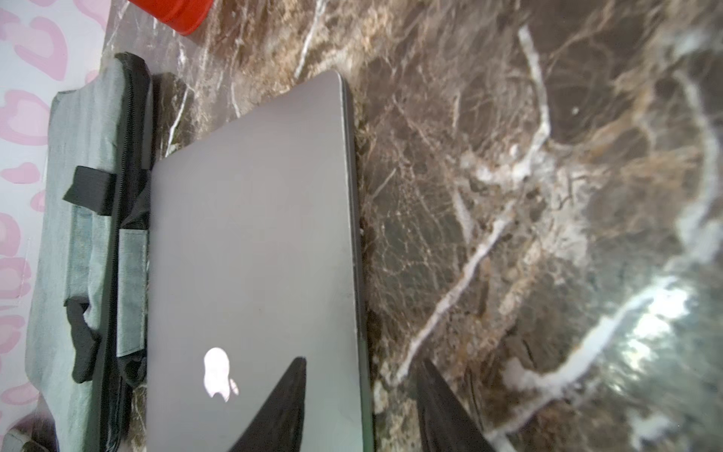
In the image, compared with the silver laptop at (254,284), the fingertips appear lower.
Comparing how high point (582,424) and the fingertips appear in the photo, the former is lower.
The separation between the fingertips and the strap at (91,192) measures 11.4 in.
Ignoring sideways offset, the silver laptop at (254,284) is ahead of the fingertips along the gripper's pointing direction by 2.3 in.
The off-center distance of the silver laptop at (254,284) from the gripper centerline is 2.5 in to the left.
